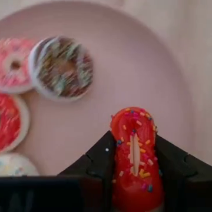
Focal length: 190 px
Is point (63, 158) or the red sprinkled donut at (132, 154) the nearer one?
the red sprinkled donut at (132, 154)
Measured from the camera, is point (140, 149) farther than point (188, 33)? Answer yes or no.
no
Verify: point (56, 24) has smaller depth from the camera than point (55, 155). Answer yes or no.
no
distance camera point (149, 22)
0.165 m
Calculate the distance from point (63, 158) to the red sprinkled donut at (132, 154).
0.082 m
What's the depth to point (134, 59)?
0.161 m
